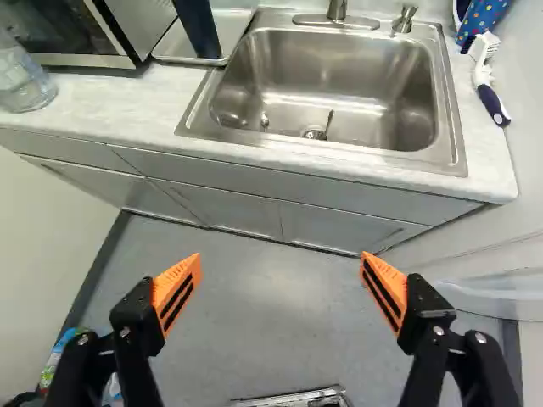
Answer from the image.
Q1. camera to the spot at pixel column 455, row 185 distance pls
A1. That's 38.3 centimetres.

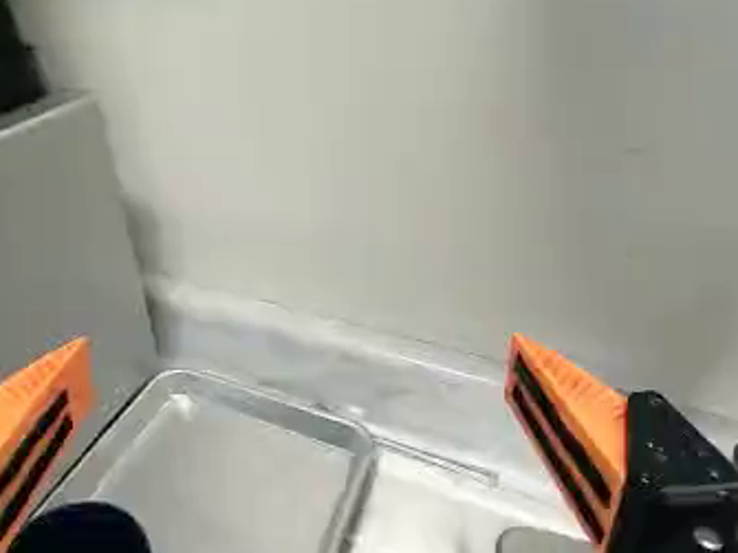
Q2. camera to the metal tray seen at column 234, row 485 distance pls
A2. That's 47.9 centimetres.

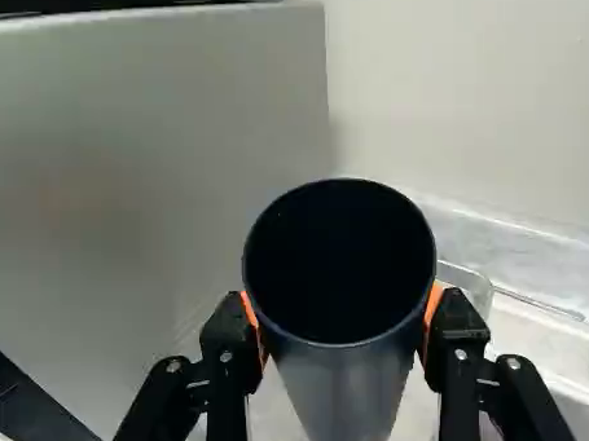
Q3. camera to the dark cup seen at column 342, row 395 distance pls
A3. That's 11.5 centimetres.

